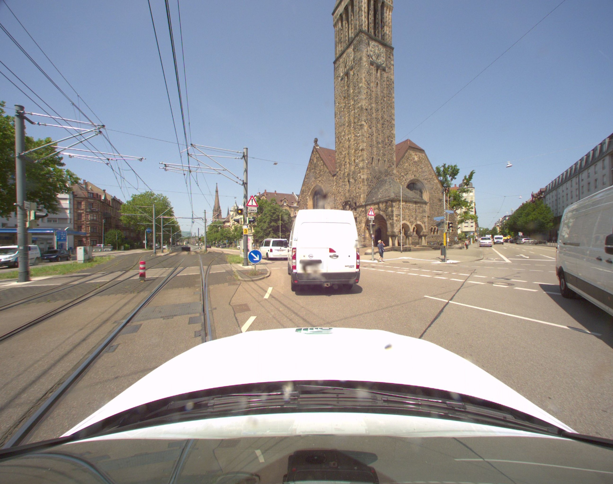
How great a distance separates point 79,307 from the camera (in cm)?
553

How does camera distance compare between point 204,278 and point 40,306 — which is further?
point 204,278

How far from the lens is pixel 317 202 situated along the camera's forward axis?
4706 cm

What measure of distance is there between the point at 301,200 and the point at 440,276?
4388cm

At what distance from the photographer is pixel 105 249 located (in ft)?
218

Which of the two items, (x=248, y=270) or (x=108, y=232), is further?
(x=108, y=232)

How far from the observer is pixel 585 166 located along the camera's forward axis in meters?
48.9

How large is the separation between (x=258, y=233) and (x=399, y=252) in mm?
37842

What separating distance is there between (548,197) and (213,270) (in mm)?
106839

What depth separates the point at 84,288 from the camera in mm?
8121

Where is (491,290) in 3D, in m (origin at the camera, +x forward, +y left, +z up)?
(7.11, -5.61, -1.53)

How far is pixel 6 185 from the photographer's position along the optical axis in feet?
89.1

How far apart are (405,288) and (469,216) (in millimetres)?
71193

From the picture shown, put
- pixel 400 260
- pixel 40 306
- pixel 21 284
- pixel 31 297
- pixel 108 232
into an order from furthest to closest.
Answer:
pixel 108 232 > pixel 400 260 > pixel 21 284 > pixel 31 297 > pixel 40 306

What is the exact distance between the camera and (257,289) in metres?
7.43

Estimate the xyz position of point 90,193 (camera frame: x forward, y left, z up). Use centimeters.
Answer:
(6829, 6565, 1397)

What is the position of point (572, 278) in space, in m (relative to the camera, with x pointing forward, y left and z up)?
(5.31, -6.07, -0.86)

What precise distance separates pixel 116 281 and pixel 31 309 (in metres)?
3.92

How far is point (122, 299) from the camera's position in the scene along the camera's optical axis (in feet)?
21.1

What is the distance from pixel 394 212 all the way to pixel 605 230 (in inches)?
1033

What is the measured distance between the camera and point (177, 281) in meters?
9.29

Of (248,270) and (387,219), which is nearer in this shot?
(248,270)

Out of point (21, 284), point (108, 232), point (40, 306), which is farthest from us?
point (108, 232)
